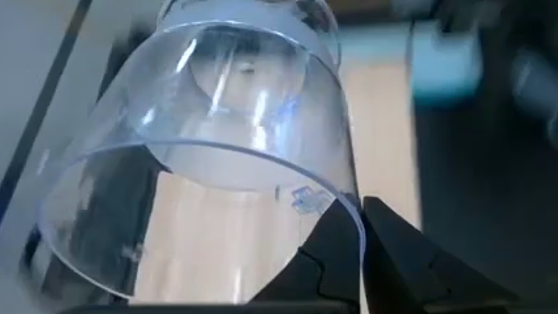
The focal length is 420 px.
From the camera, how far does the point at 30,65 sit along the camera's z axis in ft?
5.86

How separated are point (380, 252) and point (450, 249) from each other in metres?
0.35

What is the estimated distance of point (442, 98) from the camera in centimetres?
45.3

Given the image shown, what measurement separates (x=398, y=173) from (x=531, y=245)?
0.19 metres

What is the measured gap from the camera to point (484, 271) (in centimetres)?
37.2

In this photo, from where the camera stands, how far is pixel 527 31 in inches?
12.96

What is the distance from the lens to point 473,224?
0.39 meters

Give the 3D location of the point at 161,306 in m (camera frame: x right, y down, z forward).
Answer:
(-0.010, 0.013, 0.038)

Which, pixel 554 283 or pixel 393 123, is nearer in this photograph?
pixel 393 123

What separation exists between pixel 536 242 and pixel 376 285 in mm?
365

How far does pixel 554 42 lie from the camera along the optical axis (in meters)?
0.32

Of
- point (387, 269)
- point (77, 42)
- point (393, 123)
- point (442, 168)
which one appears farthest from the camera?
point (77, 42)

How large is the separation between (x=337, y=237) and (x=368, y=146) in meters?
0.23

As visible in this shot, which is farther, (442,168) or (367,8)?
(367,8)

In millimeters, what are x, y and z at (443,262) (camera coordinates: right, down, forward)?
(28, 18, 69)

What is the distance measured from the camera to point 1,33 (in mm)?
1918

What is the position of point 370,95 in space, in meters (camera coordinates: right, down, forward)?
(0.071, -0.047, 0.317)

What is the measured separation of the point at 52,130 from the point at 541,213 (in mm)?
1630

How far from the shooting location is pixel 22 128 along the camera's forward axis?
1650mm

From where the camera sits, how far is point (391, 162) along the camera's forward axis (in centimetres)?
29.0

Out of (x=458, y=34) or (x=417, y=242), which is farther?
(x=458, y=34)

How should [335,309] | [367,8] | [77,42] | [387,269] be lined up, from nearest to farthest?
[335,309] < [387,269] < [367,8] < [77,42]

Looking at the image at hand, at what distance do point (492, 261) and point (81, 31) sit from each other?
184.0 cm
